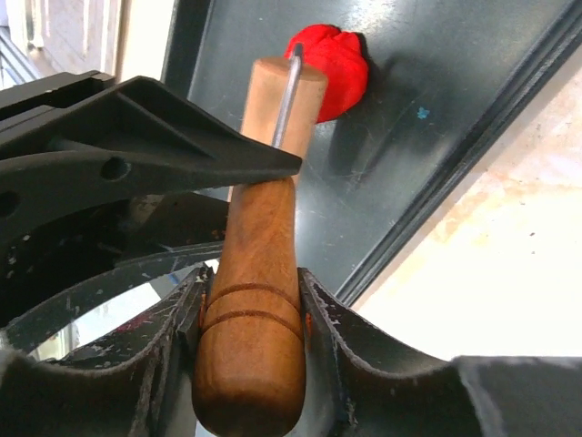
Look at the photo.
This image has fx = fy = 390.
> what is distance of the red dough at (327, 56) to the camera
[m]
0.230 m
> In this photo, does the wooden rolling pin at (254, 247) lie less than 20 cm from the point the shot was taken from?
yes
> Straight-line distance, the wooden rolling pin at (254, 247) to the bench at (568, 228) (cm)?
15.6 cm
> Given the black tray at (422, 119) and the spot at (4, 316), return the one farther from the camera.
the black tray at (422, 119)
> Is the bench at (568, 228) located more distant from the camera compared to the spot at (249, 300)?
yes
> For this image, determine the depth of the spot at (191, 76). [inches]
13.2 in
